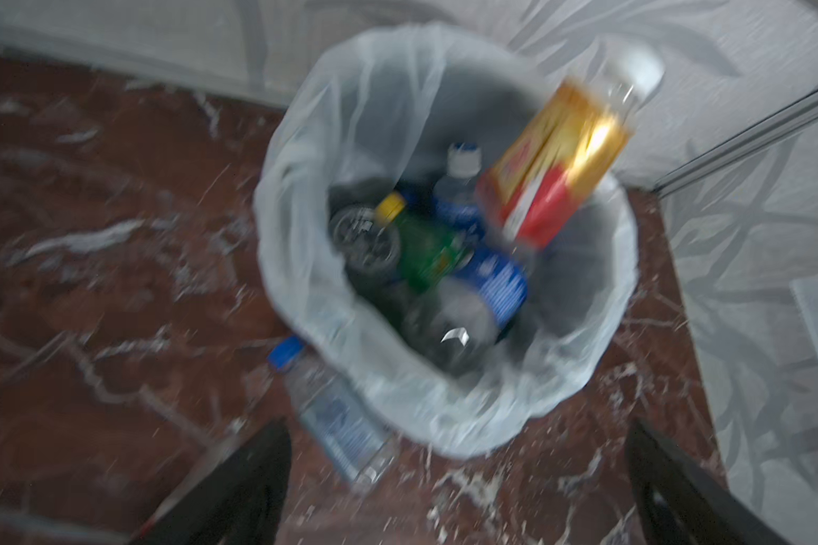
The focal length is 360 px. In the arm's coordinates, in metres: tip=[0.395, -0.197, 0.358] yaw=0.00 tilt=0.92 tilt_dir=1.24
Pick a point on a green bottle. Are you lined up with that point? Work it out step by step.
Green bottle: pixel (433, 254)
Spot straight below the gripper: (378, 422)
Gap right in the picture: about 0.047 m
Gap up in the picture: about 0.108 m
Picture right, in the arm's axes = (cos(yaw), sin(yaw)) = (cos(0.00), sin(0.00)) = (1.000, 0.000)
Picture up, in the arm's axes = (-sin(yaw), cos(yaw)) = (0.000, 1.000)
Move = gap right * picture right + gap up * picture up = 0.047 * (1.000, 0.000) + 0.108 * (0.000, 1.000) = (0.047, 0.108) m
New position = tip + move = (0.395, -0.197) + (0.047, 0.108) = (0.442, -0.089) m
Distance to move = sqrt(0.047^2 + 0.108^2) = 0.118 m
Lined up (within 0.02 m)? 0.118 >= 0.02, so no
